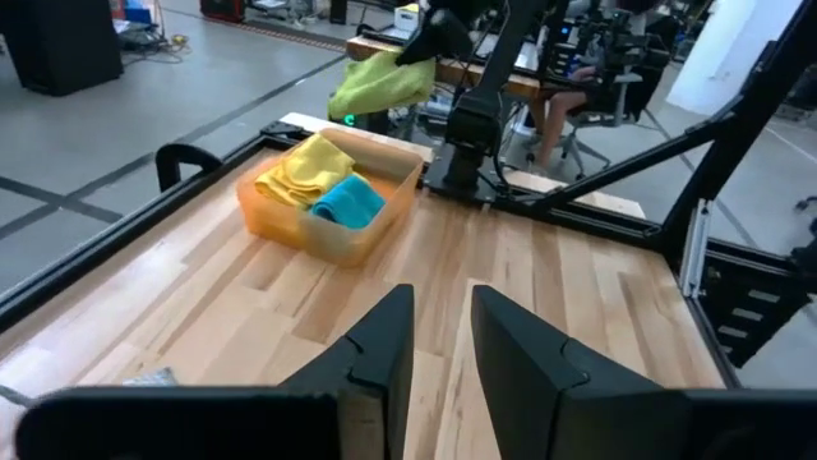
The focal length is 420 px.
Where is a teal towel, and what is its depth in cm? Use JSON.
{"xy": [350, 205], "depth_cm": 54.3}
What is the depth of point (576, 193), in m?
0.687
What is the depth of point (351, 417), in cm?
3.5
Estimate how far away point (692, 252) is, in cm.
63.6
